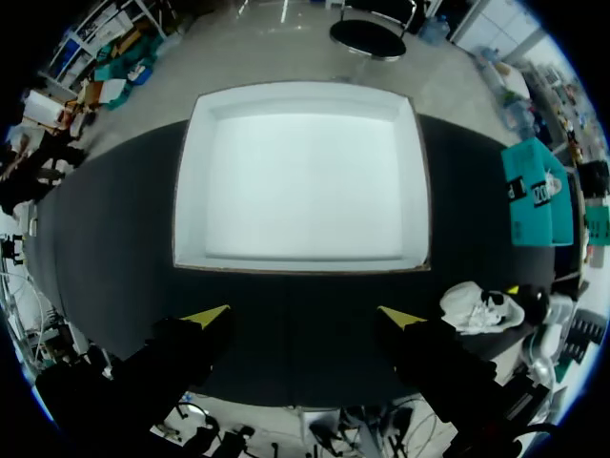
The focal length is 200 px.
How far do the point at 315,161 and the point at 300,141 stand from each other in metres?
0.050

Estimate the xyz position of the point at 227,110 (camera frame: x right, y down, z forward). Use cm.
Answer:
(-15.4, -24.4, 32.0)

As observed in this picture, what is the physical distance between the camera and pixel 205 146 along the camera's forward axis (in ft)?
1.058

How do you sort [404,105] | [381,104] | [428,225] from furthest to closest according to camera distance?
[381,104] > [404,105] > [428,225]

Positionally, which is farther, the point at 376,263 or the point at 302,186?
the point at 302,186

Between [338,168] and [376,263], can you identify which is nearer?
[376,263]

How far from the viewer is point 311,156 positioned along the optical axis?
0.353m

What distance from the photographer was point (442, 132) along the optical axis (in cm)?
35.3

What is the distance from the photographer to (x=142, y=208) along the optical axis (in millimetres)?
357

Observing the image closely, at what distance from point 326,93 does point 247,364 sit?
0.547 m

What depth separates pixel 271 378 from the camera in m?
0.352

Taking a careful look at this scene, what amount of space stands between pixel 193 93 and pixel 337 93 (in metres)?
0.512

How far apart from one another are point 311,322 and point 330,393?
0.204 metres

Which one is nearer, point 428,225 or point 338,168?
point 428,225

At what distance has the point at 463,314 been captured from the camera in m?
0.288

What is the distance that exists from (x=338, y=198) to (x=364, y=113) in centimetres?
18.9

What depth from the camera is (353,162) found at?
1.156 ft

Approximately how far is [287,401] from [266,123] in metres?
0.614

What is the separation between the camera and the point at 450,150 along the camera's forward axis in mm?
353

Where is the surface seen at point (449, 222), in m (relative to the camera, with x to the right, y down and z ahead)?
(0.307, -0.024, 0.351)

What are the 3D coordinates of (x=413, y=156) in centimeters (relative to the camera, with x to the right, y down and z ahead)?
(17.8, -13.0, 28.3)

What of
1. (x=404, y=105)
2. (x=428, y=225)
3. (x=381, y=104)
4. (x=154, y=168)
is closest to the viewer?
(x=428, y=225)

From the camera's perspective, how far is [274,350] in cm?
35.1
